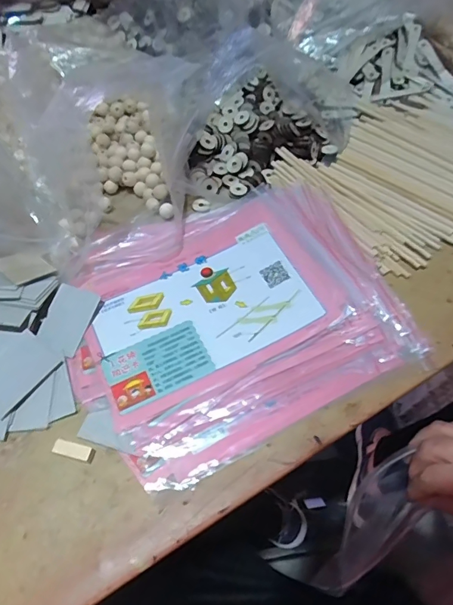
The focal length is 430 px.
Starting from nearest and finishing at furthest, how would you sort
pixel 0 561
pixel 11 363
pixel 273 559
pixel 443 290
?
pixel 0 561, pixel 11 363, pixel 443 290, pixel 273 559

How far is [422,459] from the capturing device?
0.370 meters

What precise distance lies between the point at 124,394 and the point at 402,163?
0.371 metres

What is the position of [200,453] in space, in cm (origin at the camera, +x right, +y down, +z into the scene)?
(-2.0, 11.7, 33.7)

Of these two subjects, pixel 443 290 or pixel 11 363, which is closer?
pixel 11 363

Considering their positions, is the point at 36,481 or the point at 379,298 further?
the point at 379,298

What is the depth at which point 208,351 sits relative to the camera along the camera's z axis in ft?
1.242

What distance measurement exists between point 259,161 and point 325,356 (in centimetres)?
23.8

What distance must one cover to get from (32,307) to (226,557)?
0.319 metres

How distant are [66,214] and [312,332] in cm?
27.0

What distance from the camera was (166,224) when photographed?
1.455ft

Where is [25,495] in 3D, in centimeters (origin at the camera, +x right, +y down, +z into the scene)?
(-15.3, 14.7, 32.9)

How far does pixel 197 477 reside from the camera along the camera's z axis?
330 millimetres

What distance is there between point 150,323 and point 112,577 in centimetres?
19.5

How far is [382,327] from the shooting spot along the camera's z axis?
1.249 ft

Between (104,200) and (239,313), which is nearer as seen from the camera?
(239,313)

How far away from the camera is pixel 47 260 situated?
0.415 metres

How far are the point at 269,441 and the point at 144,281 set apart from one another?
0.622 feet

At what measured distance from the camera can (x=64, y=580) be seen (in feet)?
0.983

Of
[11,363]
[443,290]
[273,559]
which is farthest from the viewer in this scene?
[273,559]

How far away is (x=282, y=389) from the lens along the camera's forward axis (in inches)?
14.29

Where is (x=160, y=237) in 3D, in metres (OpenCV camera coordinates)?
(-0.067, -0.066, 0.438)

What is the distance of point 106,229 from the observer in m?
0.446
